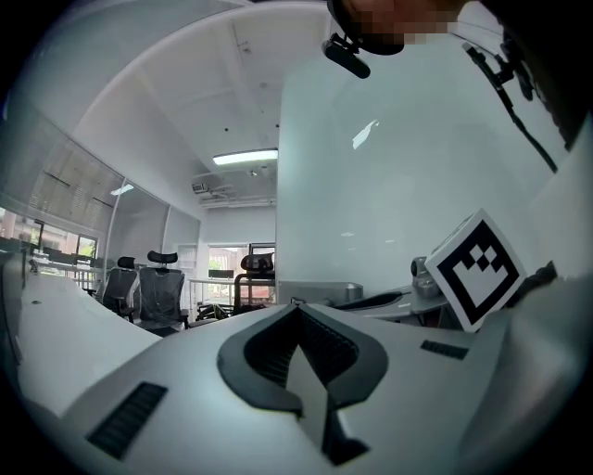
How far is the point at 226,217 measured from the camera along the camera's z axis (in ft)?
13.167

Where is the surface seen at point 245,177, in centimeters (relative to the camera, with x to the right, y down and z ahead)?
(-161.5, -185.0, 394.7)

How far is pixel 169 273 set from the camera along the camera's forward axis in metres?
1.197

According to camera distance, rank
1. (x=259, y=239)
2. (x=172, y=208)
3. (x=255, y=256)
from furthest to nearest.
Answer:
1. (x=259, y=239)
2. (x=172, y=208)
3. (x=255, y=256)

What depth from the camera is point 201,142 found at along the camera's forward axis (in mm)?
2492

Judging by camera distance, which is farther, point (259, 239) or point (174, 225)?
point (259, 239)

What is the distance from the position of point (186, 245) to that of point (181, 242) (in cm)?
22.5

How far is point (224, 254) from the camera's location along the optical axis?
12.990 feet

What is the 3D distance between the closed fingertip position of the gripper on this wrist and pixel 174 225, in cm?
394.8

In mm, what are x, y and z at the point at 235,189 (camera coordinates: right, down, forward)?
(-1802, -1405, 3757)

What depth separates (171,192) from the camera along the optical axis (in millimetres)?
2548

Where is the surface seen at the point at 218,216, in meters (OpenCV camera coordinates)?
(-2.487, -0.669, 4.008)

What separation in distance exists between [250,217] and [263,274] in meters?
3.222

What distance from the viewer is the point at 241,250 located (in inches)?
156.66

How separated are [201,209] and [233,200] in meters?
1.086

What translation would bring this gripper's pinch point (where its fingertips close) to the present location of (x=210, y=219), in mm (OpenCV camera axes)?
(-2754, -642, 3881)

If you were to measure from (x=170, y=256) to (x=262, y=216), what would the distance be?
2.915 m

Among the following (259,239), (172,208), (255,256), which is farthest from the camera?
(259,239)

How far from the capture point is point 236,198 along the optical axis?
3771mm

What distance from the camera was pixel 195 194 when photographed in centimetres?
341.4

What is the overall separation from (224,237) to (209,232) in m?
0.564

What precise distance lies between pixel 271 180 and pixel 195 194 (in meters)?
2.302

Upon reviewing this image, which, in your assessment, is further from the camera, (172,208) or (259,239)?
(259,239)

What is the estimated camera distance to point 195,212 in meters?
3.512

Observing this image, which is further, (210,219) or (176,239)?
(210,219)
